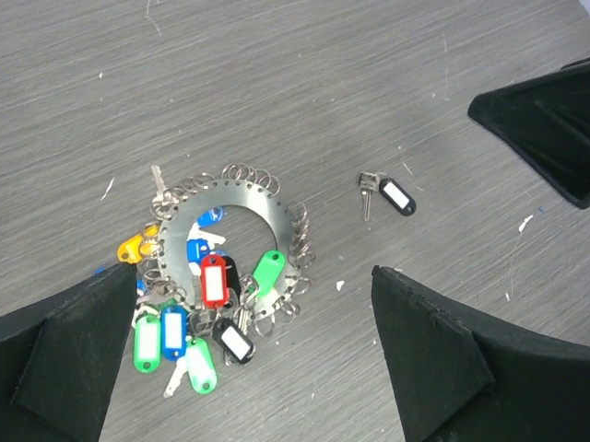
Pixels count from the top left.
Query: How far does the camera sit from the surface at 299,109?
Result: Around 43.5 centimetres.
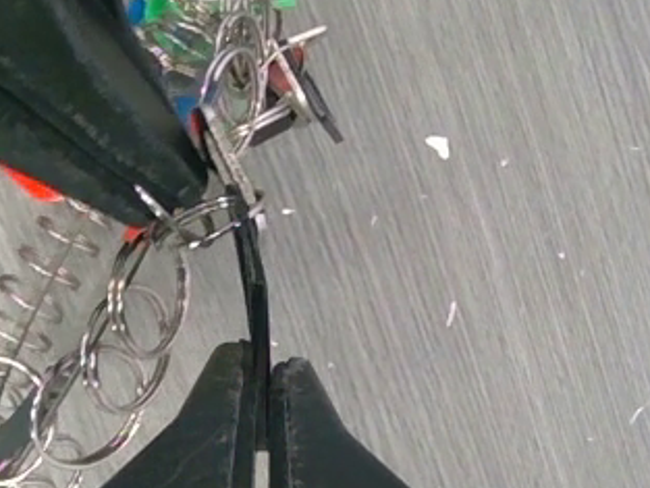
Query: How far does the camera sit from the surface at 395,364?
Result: Around 34.9 centimetres.
